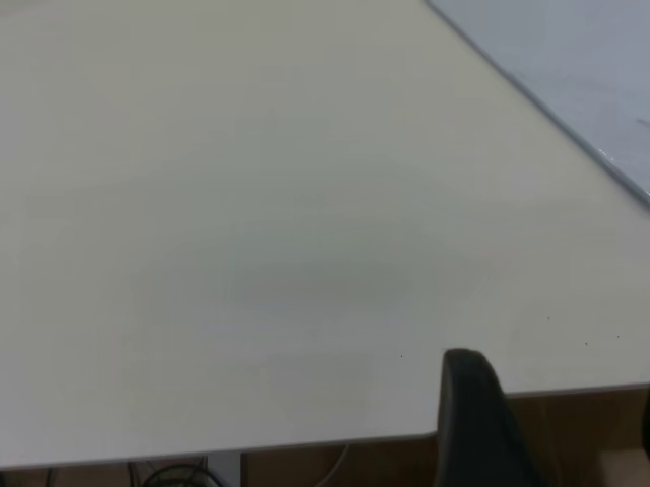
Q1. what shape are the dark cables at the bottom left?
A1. curved, looping lines

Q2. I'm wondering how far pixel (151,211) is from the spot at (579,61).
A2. roughly 16.5 inches

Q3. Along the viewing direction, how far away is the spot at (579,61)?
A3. roughly 23.4 inches

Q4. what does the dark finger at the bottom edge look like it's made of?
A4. black plastic or rubber

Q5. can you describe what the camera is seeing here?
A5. the view is mostly a pale, nearly empty tabletop, with part of a flat light grey item in the top right corner. dark gripper parts poke in at the bottom right. past the table's edge there's a brown area below, with some dark cables at the bottom left.

